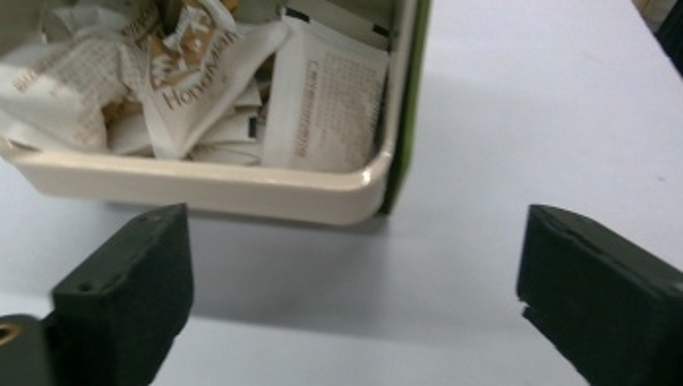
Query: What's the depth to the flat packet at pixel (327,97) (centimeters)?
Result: Maybe 14.2 cm.
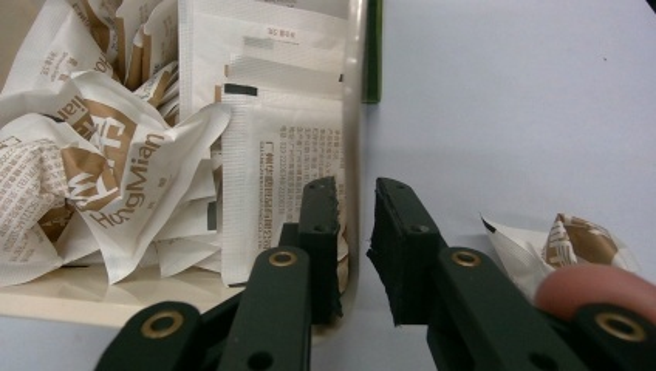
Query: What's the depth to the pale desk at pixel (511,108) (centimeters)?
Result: Maybe 18.0 cm.
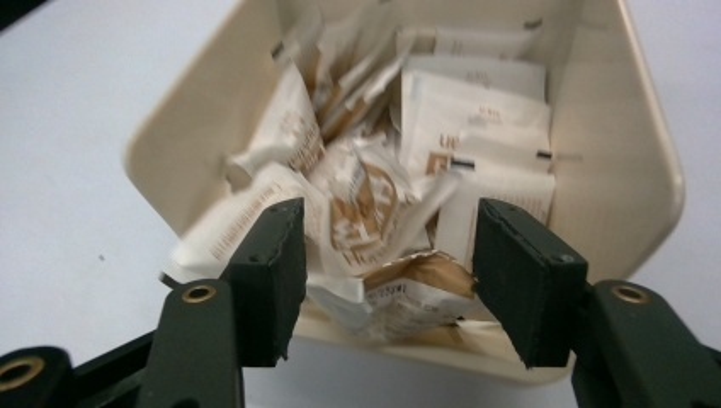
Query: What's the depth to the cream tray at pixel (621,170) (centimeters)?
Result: Maybe 9.3 cm.
